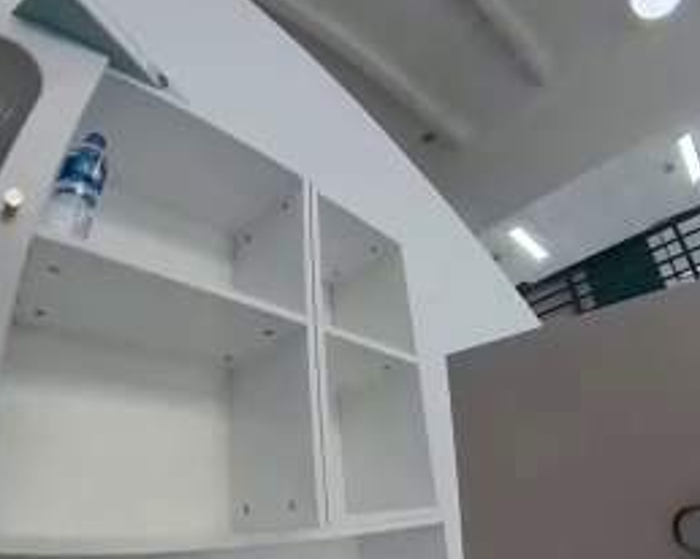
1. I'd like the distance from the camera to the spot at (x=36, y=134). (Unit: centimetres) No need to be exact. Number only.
43
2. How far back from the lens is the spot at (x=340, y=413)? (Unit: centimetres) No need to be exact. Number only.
90
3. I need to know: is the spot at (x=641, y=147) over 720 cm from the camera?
nope
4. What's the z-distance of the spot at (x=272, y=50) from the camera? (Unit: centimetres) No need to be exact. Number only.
150
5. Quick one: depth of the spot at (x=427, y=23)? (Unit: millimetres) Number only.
4462
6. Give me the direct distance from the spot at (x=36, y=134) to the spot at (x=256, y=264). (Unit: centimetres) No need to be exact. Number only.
45
